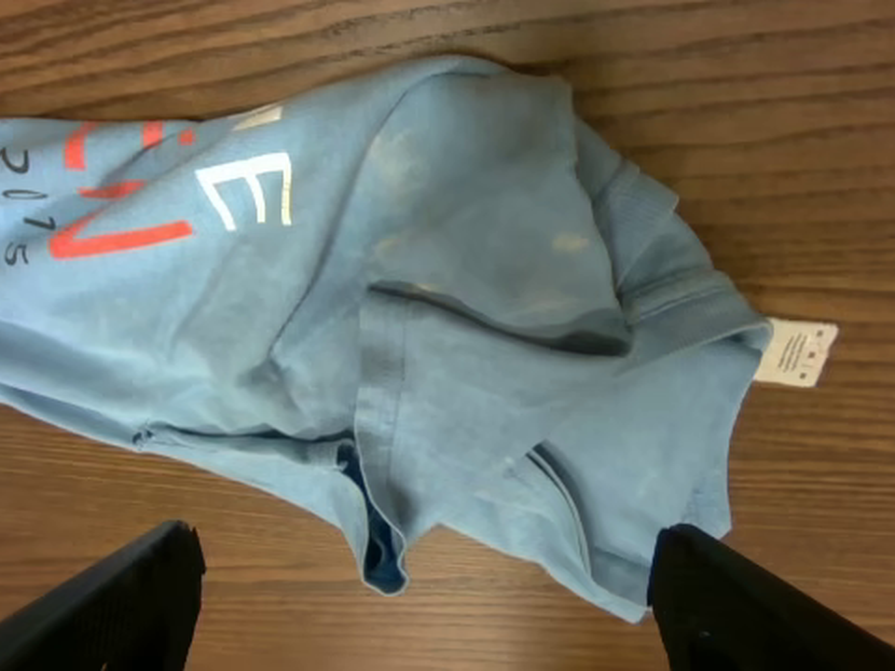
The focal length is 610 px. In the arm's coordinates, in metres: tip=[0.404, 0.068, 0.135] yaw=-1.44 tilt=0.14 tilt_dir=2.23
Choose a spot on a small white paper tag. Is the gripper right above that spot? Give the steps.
Small white paper tag: at (797, 351)
Where the gripper would land: (471, 267)
Offset right in the image ≈ 0.118 m
Offset up in the image ≈ -0.035 m
Image right, in the arm's axes = (cos(yaw), sin(yaw)) = (cos(-1.44), sin(-1.44)) = (0.130, -0.991)
Image up, in the arm's axes = (-sin(yaw), cos(yaw)) = (0.991, 0.130)
Move = offset right × image right + offset up × image up = 0.118 × (0.130, -0.991) + (-0.035) × (0.991, 0.130) = (-0.019, -0.121) m
Goal = tip + move = (0.404, 0.068) + (-0.019, -0.121) = (0.385, -0.053) m
Distance to move = √((-0.019)² + (-0.121)²) = 0.122 m
Lined up (within 0.02 m)? 0.122 ≥ 0.02, so no
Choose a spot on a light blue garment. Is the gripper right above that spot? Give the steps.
Light blue garment: at (353, 295)
Where the gripper would land: (471, 267)
Offset right in the image ≈ -0.043 m
Offset up in the image ≈ -0.017 m
Image right, in the arm's axes = (cos(yaw), sin(yaw)) = (cos(-1.44), sin(-1.44)) = (0.130, -0.991)
Image up, in the arm's axes = (-sin(yaw), cos(yaw)) = (0.991, 0.130)
Move = offset right × image right + offset up × image up = -0.043 × (0.130, -0.991) + (-0.017) × (0.991, 0.130) = (-0.022, 0.040) m
Goal = tip + move = (0.404, 0.068) + (-0.022, 0.040) = (0.382, 0.108) m
Distance to move = √((-0.022)² + 0.040²) = 0.046 m
Lined up (within 0.02 m)? 0.046 ≥ 0.02, so no
